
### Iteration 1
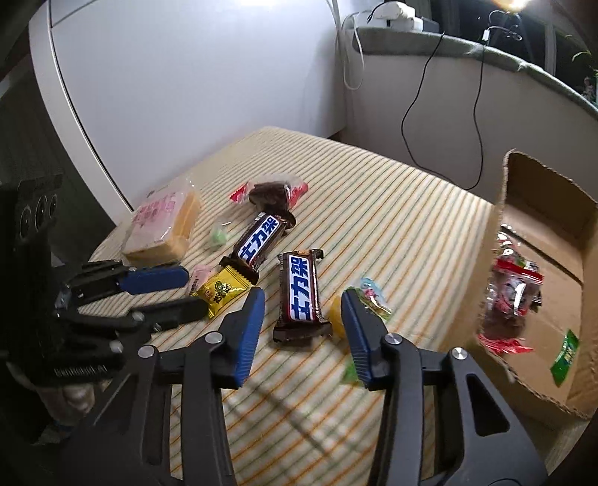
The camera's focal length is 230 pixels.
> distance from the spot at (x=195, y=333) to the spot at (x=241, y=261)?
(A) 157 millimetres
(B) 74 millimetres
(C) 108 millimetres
B
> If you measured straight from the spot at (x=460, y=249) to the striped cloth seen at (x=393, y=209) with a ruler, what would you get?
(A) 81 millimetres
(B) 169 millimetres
A
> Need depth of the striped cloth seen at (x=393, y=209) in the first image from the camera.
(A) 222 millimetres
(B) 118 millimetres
A

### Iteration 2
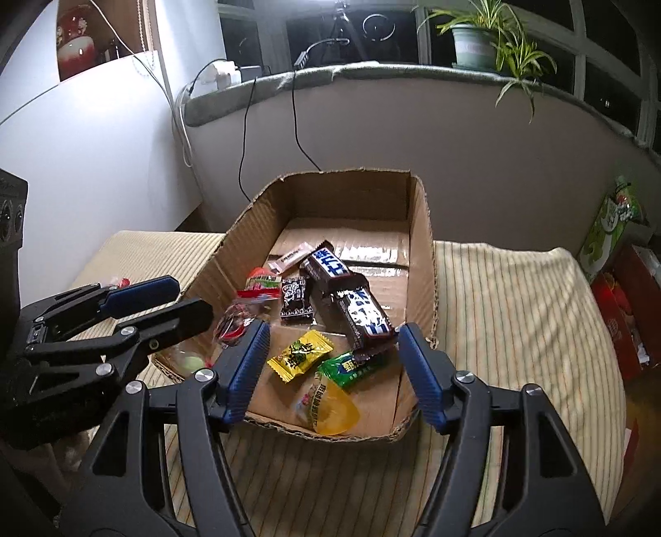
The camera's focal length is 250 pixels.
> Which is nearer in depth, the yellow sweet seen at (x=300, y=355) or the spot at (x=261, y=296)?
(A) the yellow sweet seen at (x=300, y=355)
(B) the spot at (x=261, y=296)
A
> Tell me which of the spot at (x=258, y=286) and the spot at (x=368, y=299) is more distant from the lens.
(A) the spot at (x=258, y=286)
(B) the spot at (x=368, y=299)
A
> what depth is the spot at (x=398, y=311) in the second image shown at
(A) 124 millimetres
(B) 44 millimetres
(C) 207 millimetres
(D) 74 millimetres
C
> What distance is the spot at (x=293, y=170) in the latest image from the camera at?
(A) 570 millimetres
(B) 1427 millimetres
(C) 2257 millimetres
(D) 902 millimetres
A
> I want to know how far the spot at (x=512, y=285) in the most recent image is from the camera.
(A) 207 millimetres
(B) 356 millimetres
A
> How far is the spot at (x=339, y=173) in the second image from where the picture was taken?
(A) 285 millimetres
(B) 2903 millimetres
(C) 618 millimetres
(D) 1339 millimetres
A
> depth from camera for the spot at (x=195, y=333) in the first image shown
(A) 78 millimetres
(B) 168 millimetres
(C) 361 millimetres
B
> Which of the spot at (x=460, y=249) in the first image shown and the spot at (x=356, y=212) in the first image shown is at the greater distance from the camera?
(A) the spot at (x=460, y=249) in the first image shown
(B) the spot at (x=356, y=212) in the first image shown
B
